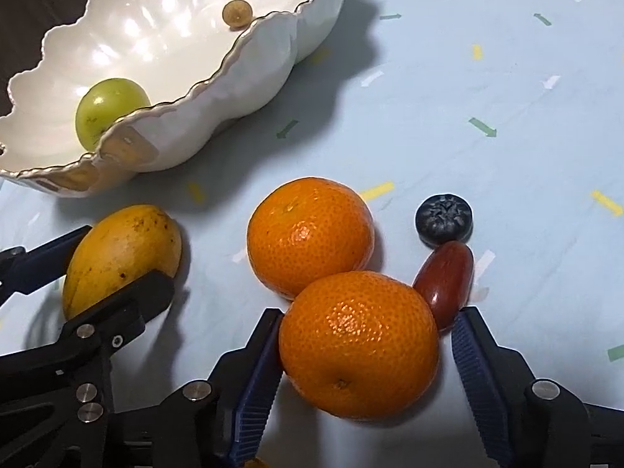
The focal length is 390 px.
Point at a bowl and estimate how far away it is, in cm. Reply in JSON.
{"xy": [265, 68], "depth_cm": 15.0}
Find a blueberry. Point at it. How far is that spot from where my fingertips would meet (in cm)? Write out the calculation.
Where the fingertips would meet: at (373, 322), depth: about 12.9 cm
Blueberry: at (444, 218), depth: about 13.9 cm
Forward = object depth - fingertip depth = 13.9 - 12.9 = 1.0 cm
Right of the fingertips: about 2.6 cm
Down from the fingertips: about -3.6 cm
Straight-line distance = sqrt(forward^2 + right^2 + down^2) = sqrt(1.0^2 + 2.6^2 + (-3.6)^2) = 4.6 cm
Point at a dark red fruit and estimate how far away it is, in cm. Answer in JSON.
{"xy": [447, 282], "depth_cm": 12.0}
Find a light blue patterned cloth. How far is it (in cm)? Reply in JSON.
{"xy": [551, 111], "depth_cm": 16.7}
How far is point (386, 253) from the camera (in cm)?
14.7
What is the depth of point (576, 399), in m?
0.07
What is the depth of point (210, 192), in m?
0.18
